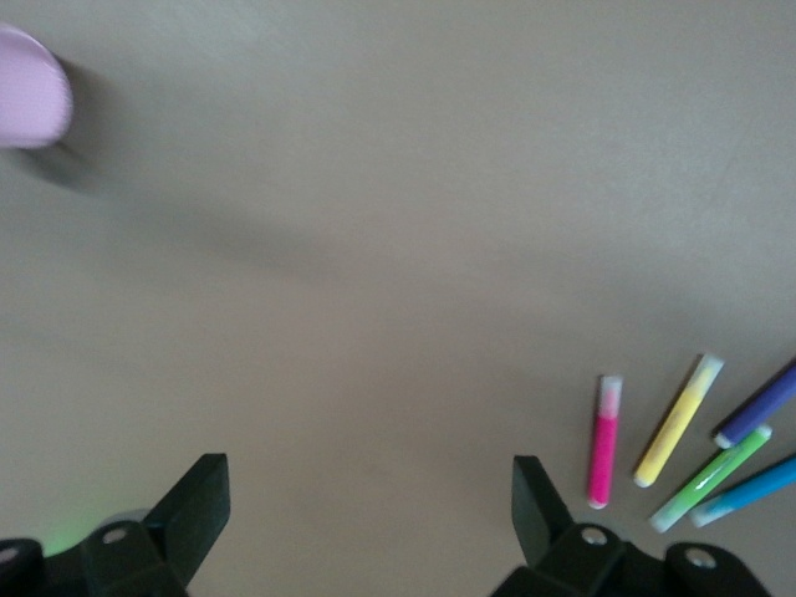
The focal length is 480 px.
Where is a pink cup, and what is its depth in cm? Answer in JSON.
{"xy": [34, 83], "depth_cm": 33.6}
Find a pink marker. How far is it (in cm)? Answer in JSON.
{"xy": [606, 423], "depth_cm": 41.2}
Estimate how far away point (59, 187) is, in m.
0.38
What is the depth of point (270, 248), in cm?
38.7
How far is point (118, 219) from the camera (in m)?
0.39
